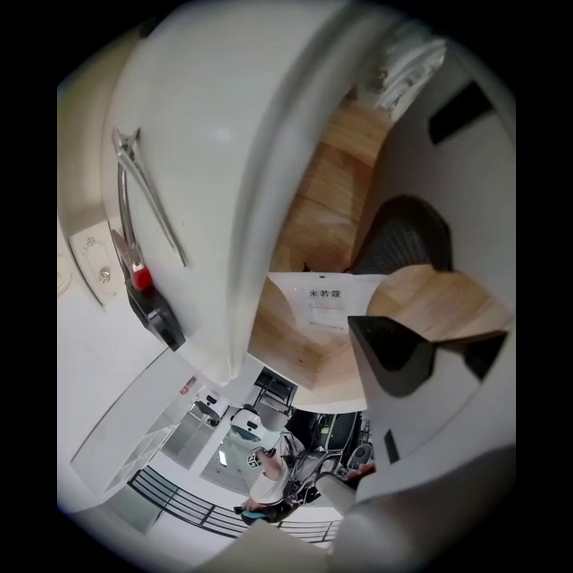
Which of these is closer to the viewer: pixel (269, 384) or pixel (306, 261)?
The nearer one is pixel (306, 261).
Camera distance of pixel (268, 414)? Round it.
About 56 inches from the camera.
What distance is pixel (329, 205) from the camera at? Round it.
The camera is 5 inches from pixel (329, 205).
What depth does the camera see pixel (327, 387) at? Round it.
Depth: 8 inches.
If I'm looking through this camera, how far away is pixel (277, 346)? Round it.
About 10 inches.
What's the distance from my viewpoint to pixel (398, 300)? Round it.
Maybe 6 inches.
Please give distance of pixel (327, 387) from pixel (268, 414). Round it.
Straight line: 75 inches.
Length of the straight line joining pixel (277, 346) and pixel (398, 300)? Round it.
They're about 9 inches apart.
